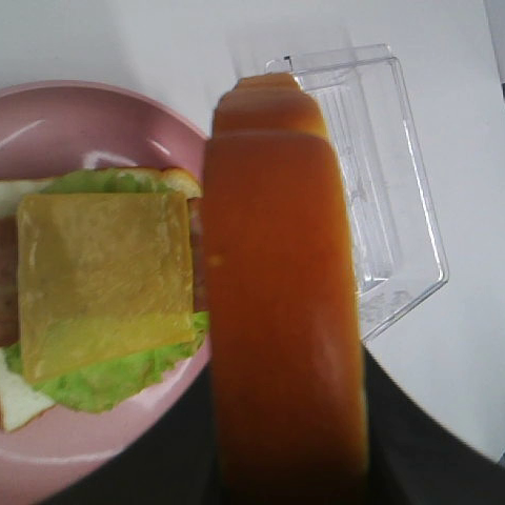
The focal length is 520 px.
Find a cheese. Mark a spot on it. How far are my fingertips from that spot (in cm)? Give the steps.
Where the fingertips would meet: at (286, 365), depth: about 12.1 cm
Cheese: at (105, 274), depth: about 25.1 cm
Forward = object depth - fingertip depth = 25.1 - 12.1 = 13.0 cm
Right of the fingertips: about -8.7 cm
Down from the fingertips: about -1.0 cm
Total distance = sqrt(forward^2 + right^2 + down^2) = sqrt(13.0^2 + (-8.7)^2 + (-1.0)^2) = 15.7 cm
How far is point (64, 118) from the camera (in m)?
0.27
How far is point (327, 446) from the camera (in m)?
0.07
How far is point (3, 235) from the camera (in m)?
0.23
